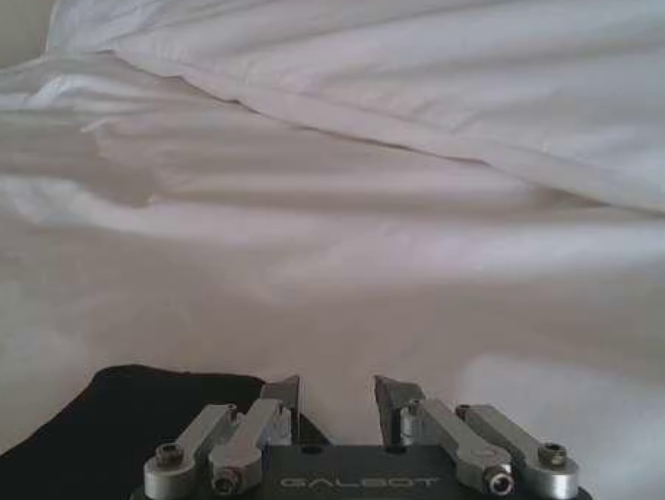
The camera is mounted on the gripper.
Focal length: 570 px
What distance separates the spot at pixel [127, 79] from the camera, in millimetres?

Its depth is about 820 millimetres.

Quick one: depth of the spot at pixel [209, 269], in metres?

Looks like 0.393 metres.

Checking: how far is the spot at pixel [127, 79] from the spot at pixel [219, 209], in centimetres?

Approximately 50.1 centimetres.

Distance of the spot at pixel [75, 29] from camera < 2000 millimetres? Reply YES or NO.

YES

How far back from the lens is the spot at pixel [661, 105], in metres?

Roughly 0.298 metres from the viewpoint.

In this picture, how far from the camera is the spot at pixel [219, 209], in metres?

Around 0.421 metres.

